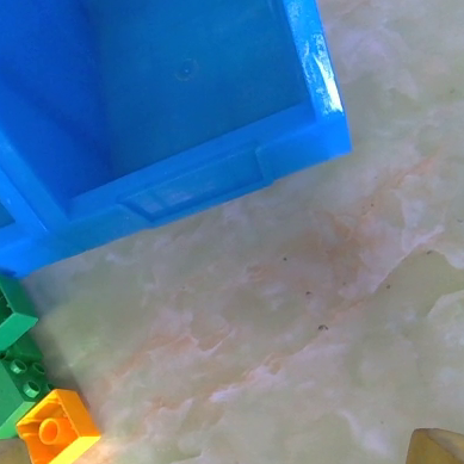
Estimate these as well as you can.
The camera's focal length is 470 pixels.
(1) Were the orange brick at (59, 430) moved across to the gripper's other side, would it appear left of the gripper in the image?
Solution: no
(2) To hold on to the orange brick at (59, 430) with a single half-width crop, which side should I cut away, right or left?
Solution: right
